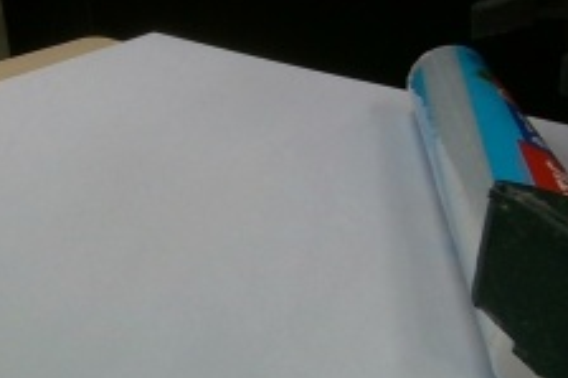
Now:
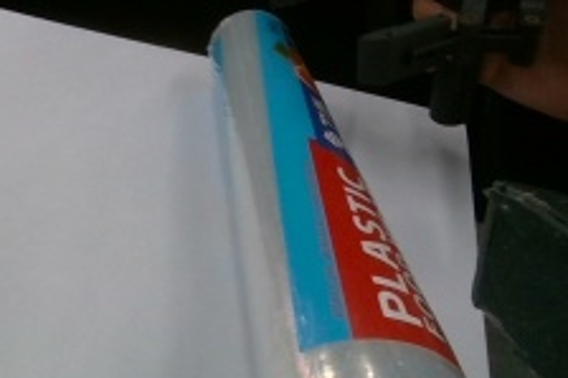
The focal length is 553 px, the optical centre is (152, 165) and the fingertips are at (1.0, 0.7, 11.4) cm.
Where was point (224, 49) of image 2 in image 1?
[426, 76]
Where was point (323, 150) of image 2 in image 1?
[532, 150]
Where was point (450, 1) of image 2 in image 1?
out of view
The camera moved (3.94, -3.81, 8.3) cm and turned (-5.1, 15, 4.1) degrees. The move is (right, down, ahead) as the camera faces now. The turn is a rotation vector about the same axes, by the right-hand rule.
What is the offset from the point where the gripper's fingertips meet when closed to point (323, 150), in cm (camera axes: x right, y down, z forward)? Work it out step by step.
In image 1: (532, 150)
Lens distortion: small
Corrected for the turn = (532, 150) rotated by (5.1, -15, -4.1) degrees = (346, 86)
Disparity in y = 86 - 150 = -64 px
Pixels from centre = 86 - 165 = -79 px
Depth = (focal length × move down - pixels from centre × move ahead) / disparity = (553 × (-3.81) - (-79) × 8.3) / (-64) = (-2106.93 - (-655.7)) / (-64) = -1451.23 / (-64) = 22.7 cm
Right of the camera = (x - centre x) × depth / focal length = (323 - 152) × 22.7 / 553 = 7.0 cm
Down from the camera = (y - centre y) × depth / focal length = (150 - 165) × 22.7 / 553 = -0.6 cm
Offset = (right, down, depth) - fingertips = (7.0, -0.6, 22.7) - (1.0, 0.7, 11.4) = (6.0, -1.3, 11.3) cm
Between the fingers? no
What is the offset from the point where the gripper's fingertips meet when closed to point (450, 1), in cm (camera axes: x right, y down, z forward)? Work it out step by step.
In image 1: out of view, so can't triangulate
Depth by eye ≈ 27.3 cm
Right of the camera = (x - centre x) × depth / focal length = (450 - 152) × 27.3 / 553 = 14.7 cm
Down from the camera = (y - centre y) × depth / focal length = (1 - 165) × 27.3 / 553 = -8.1 cm
Offset = (right, down, depth) - fingertips = (14.7, -8.1, 27.3) - (1.0, 0.7, 11.4) = (13.7, -8.8, 15.9) cm
Between the fingers? no
